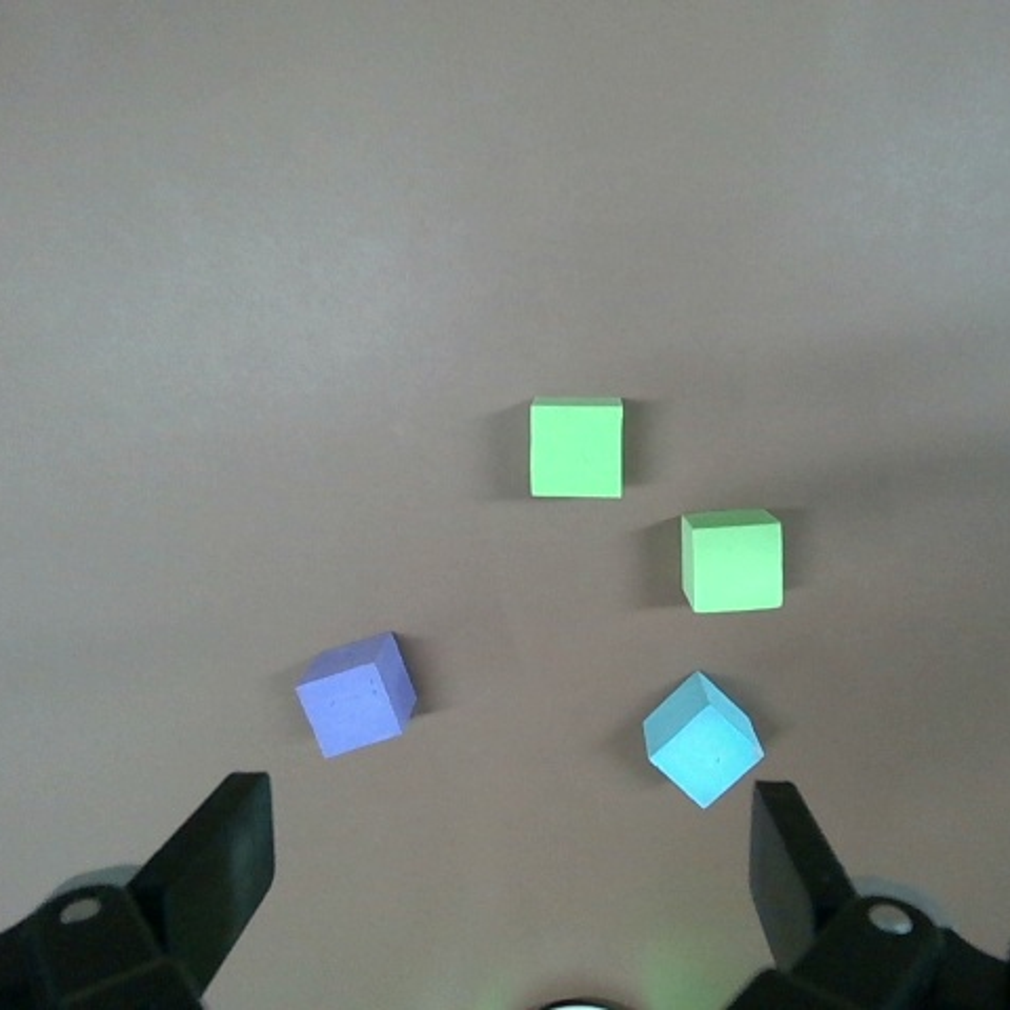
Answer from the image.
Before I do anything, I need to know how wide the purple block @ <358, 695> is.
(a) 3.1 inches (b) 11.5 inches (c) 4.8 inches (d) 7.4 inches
a
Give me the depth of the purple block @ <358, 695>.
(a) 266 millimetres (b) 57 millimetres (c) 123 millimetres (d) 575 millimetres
d
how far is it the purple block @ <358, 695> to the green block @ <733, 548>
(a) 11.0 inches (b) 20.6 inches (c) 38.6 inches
a
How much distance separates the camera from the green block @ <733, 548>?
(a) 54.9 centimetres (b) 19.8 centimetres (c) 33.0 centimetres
a
